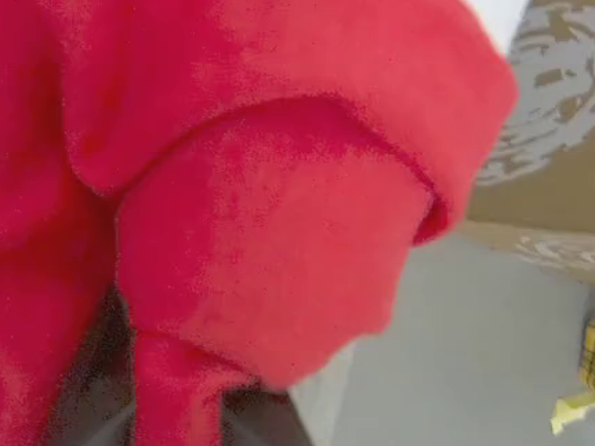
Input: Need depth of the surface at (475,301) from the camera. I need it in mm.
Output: 1001 millimeters
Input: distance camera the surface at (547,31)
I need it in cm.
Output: 74.2 centimeters
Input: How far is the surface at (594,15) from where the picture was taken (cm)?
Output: 70.3 centimeters
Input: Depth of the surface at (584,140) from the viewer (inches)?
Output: 27.7 inches
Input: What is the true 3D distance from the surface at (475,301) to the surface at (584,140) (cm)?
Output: 35.3 centimeters
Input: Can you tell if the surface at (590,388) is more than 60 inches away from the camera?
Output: No
